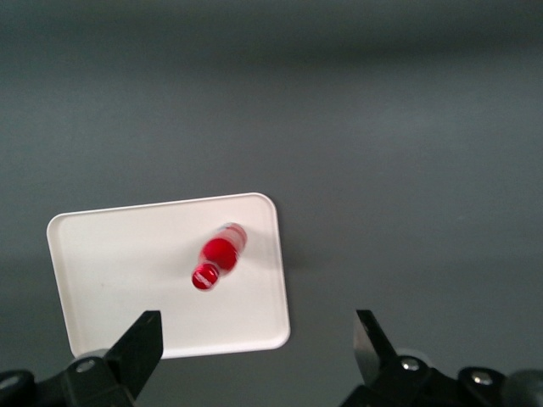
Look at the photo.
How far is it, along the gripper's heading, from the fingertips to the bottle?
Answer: 240 mm
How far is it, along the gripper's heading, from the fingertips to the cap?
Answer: 190 mm
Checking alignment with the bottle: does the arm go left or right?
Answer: left
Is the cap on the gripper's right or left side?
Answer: left
